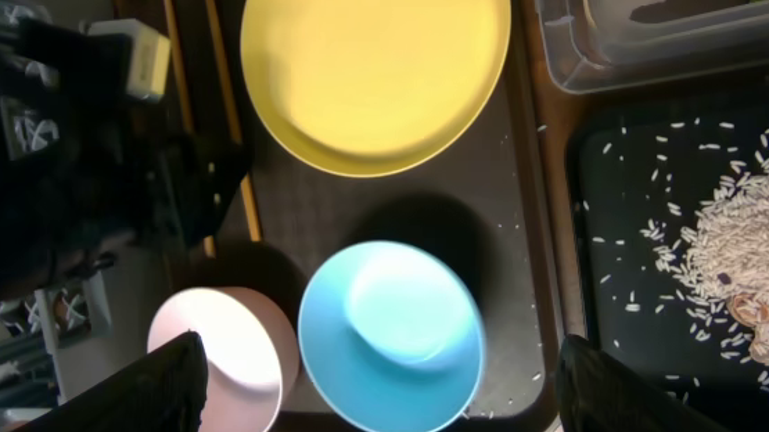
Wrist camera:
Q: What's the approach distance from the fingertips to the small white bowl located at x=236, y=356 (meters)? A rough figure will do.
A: 0.21 m
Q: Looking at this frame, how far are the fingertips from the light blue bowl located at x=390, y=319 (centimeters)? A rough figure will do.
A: 23 cm
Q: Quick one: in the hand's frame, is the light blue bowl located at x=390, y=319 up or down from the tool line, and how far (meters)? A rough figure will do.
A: down by 0.13 m
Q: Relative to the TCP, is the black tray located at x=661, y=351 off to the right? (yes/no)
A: yes
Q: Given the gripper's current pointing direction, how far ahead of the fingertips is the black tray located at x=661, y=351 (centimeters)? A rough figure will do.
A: 14 cm
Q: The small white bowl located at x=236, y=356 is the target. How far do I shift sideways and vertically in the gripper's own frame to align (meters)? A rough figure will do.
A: left by 0.12 m, down by 0.19 m
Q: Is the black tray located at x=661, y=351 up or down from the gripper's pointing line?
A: down
